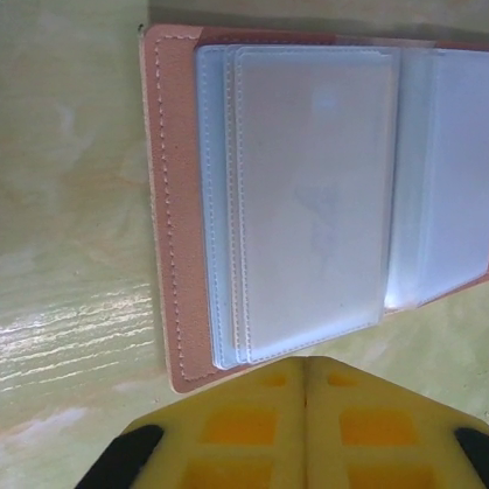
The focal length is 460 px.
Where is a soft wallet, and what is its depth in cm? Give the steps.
Position in the image: (333, 173)
Endpoints: (337, 36), (337, 335)
Span in pixels = 335 - 36 = 299 px
Real span ~ 9.9 cm
Distance from the camera = focal length * real span / span in pixels = 460 * 9.9 / 299 = 15.2 cm
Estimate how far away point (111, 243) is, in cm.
12.2
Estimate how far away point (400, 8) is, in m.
0.154
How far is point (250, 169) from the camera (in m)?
0.127
